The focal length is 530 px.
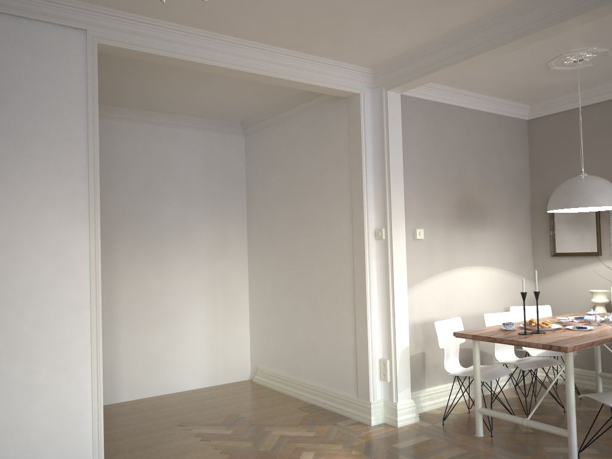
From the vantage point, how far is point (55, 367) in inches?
114

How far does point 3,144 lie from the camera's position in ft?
9.21

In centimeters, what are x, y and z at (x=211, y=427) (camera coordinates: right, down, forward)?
(-75, 149, 418)

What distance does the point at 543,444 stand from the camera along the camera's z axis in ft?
11.8

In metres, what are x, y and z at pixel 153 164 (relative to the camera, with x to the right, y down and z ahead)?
(-1.51, -0.73, 5.27)

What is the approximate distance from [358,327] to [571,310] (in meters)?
2.32

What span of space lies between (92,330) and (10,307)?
1.44ft

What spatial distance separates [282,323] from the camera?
5.24 m

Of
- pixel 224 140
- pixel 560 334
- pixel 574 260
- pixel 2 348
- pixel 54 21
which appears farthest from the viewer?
pixel 224 140

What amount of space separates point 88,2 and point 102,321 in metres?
2.95

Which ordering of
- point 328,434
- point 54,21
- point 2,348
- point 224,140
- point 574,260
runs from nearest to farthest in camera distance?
1. point 2,348
2. point 54,21
3. point 328,434
4. point 574,260
5. point 224,140

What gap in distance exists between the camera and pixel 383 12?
3197 mm

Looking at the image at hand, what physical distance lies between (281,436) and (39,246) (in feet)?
7.11

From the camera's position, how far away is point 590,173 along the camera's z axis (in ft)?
16.3

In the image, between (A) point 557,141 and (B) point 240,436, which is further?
(A) point 557,141

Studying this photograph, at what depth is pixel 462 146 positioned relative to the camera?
491cm

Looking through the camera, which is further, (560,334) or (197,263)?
(197,263)

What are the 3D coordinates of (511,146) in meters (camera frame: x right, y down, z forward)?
(2.08, -0.92, 5.34)

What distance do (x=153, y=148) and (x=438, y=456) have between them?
12.4ft

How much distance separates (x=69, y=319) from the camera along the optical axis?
2.95 metres

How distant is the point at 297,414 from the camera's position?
14.6ft

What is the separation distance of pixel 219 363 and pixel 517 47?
405 cm

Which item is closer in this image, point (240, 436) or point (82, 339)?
point (82, 339)
